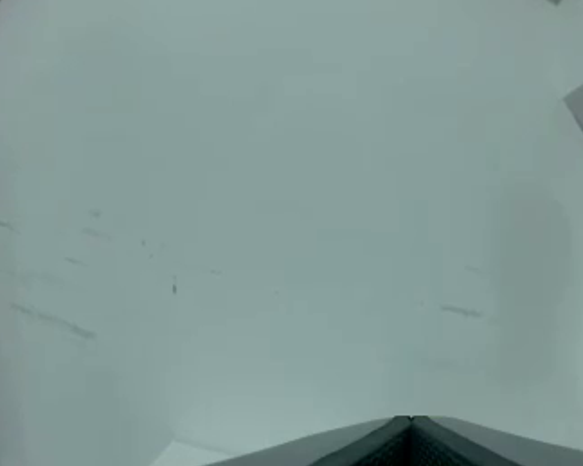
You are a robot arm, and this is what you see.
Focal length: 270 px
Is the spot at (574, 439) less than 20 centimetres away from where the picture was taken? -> No.
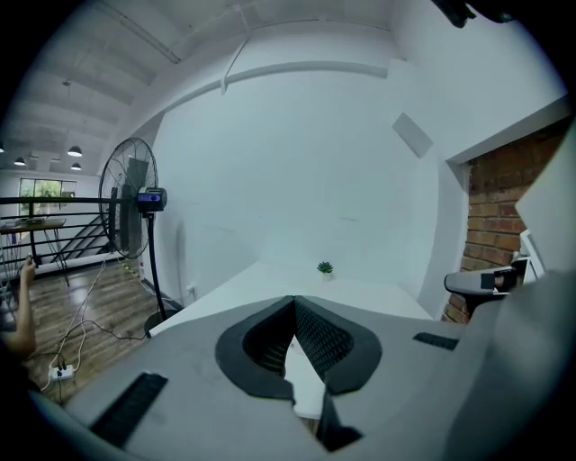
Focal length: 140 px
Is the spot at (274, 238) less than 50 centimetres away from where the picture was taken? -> No.
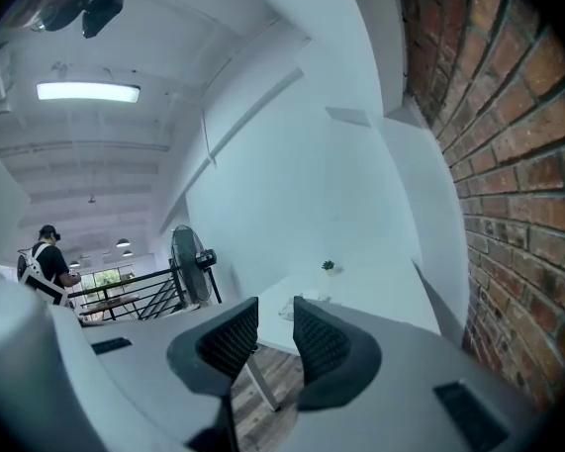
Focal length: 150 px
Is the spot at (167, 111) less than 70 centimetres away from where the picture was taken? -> No.
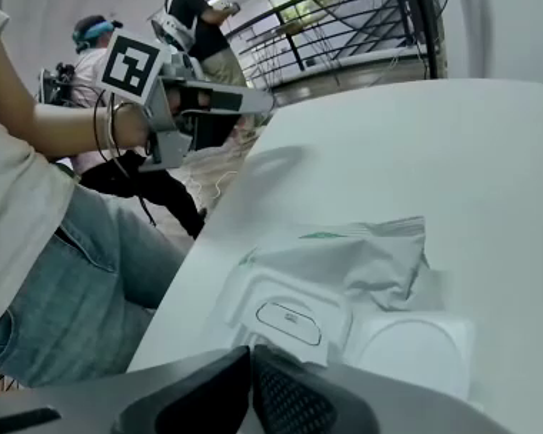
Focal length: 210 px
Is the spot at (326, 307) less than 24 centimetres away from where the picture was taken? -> Yes.
